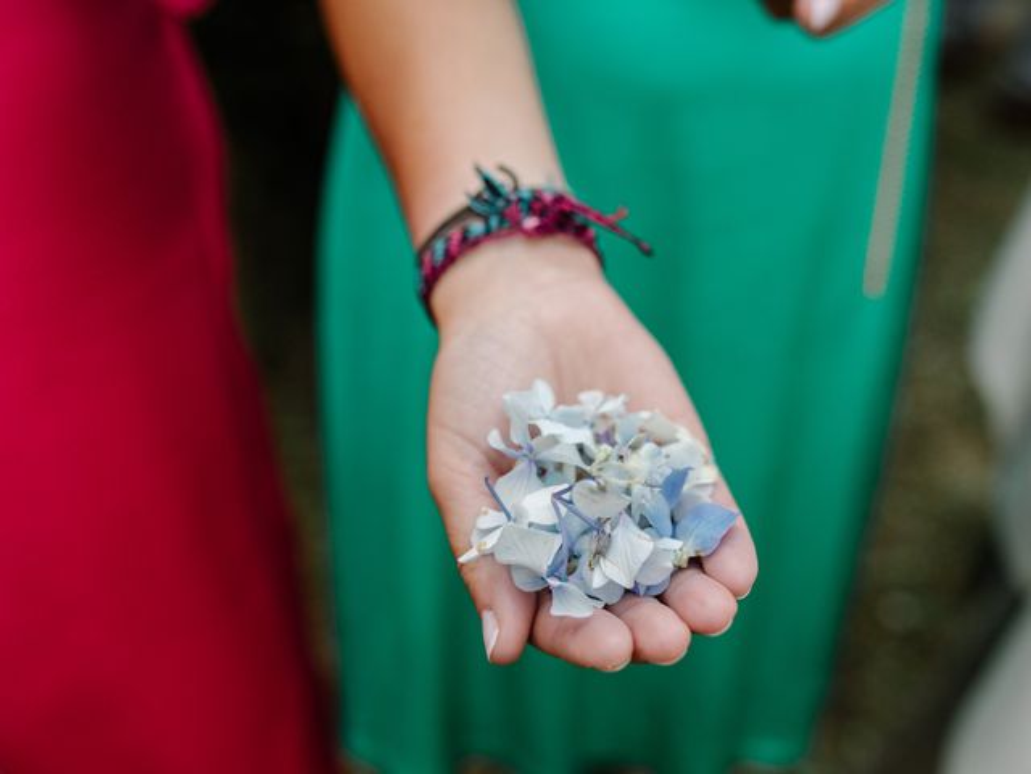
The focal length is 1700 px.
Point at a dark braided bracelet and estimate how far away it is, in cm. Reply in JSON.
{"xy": [509, 223], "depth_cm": 55.4}
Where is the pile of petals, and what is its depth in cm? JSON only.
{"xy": [598, 499], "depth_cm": 51.3}
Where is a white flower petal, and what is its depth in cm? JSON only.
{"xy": [625, 552], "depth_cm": 49.8}
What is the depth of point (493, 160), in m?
0.574
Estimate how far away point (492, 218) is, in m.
0.555
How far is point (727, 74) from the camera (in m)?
0.634
